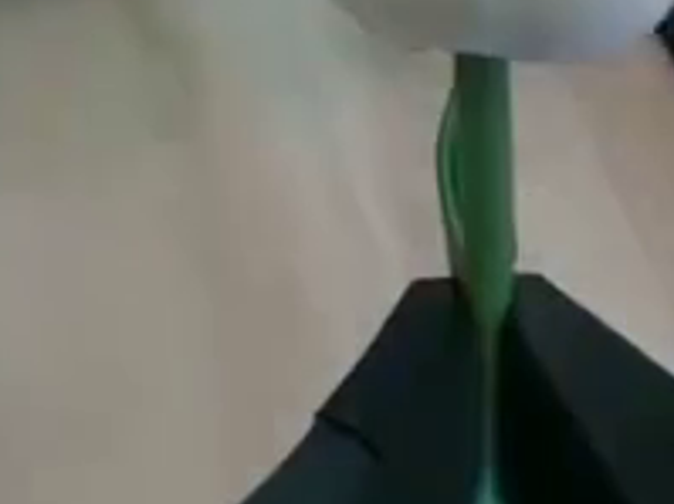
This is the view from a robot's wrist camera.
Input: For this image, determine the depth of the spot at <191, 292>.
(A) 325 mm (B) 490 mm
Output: B
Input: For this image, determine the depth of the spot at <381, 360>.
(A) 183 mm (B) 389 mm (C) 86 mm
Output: C
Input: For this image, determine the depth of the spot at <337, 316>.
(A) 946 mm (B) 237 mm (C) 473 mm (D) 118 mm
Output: C
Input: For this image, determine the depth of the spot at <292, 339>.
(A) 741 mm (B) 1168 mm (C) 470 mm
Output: C
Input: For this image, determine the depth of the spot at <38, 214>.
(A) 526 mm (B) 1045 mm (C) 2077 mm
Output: A
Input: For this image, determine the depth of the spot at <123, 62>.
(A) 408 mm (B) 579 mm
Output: B
